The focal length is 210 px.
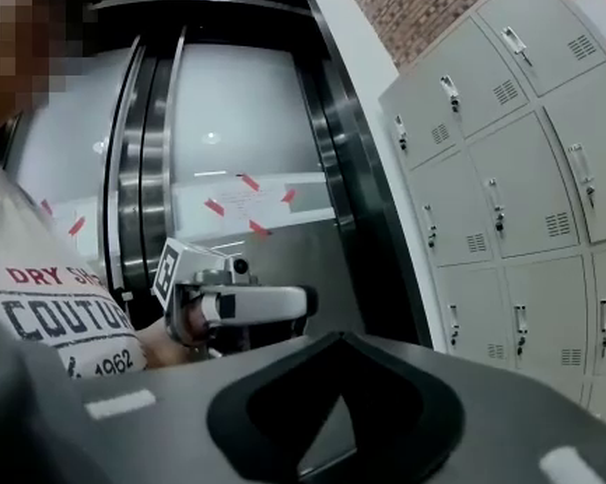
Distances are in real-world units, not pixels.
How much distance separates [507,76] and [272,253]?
107.4 cm

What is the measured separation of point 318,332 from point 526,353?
32.50 inches

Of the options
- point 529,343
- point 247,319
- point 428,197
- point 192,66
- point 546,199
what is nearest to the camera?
point 247,319

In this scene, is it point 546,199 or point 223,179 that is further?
point 223,179

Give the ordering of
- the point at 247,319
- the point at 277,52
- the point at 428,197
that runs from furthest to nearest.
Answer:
the point at 277,52 → the point at 428,197 → the point at 247,319

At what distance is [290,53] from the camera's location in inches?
44.50

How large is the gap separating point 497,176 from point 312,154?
82.7 cm

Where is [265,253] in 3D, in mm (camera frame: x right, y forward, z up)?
(-153, 868, -48)

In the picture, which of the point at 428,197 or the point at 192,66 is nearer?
the point at 428,197

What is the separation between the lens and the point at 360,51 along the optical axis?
1.07m

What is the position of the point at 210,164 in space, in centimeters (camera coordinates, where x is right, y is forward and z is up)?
(-40.2, 86.7, 32.3)

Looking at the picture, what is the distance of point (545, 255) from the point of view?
1.248 feet

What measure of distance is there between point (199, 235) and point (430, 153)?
0.98m

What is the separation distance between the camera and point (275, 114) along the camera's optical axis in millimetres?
1006

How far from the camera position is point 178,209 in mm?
796

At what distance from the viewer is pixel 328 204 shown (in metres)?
1.00

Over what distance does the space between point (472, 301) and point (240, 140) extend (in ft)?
4.00

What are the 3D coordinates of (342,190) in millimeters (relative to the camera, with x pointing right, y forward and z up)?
(191, 1026, 257)

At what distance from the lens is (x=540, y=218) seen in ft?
1.25

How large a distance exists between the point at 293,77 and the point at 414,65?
73.2cm

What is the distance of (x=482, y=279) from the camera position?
601 mm

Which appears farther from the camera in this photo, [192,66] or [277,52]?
[277,52]

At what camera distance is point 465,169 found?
594 mm
